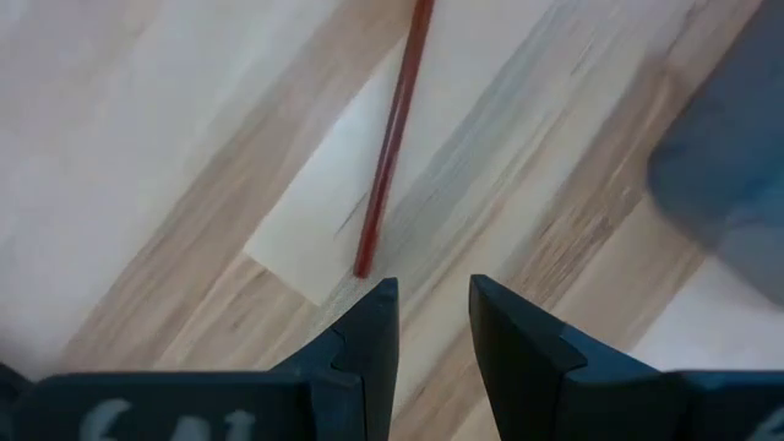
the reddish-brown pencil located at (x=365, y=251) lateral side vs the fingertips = Left.
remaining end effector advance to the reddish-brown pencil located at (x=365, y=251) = 7 centimetres.
